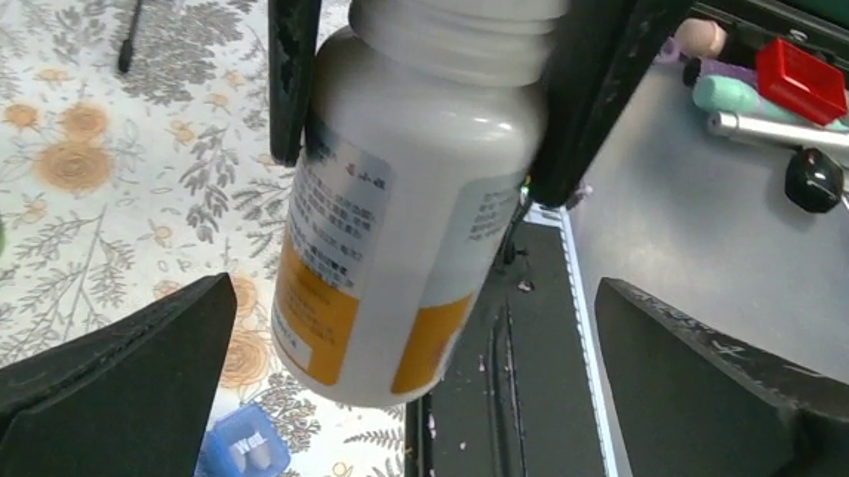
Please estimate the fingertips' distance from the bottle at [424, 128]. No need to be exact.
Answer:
0.05 m
